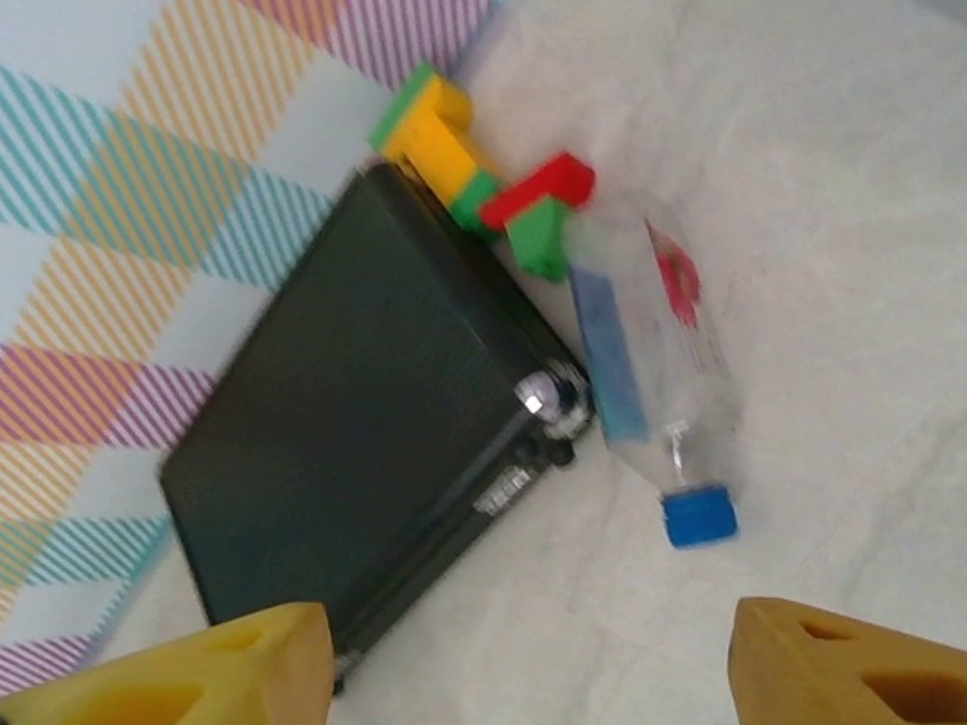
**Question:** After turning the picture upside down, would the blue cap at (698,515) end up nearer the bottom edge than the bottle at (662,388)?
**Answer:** no

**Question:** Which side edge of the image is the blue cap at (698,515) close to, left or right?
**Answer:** right

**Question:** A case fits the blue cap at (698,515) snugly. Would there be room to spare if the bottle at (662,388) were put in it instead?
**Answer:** no

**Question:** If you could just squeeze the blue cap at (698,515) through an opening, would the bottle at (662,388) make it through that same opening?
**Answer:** no

